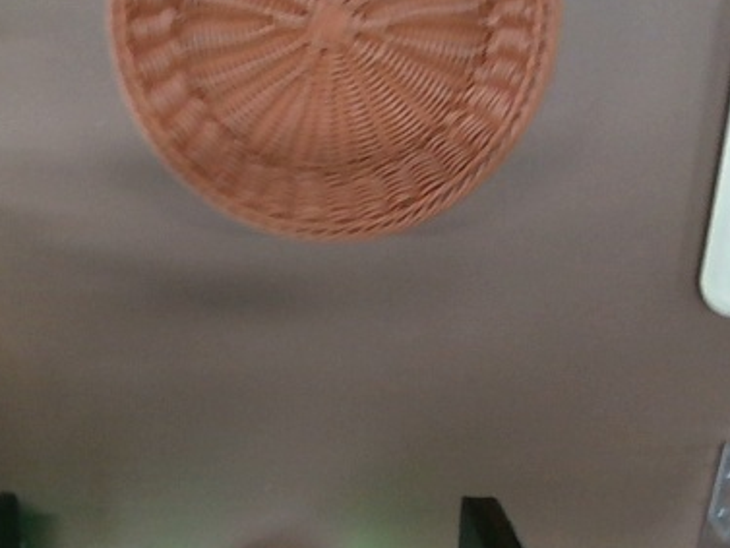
### So how far is pixel (x=252, y=306) from pixel (x=217, y=330)? I need it in millimeters.
38 millimetres or so.

### What's the z-distance of pixel (x=554, y=285) from the camera? I need it in millimeters.
Estimated at 620 millimetres.

### For this image, determine the depth of pixel (x=57, y=163). I need it in millimeters.
It's about 573 millimetres away.

### Depth of pixel (x=115, y=206) from the viewer? I need it in millimeters.
That's 587 millimetres.

### Now find how far pixel (x=554, y=285) is from pixel (x=57, y=163). I need it in millimeters.
roughly 409 millimetres

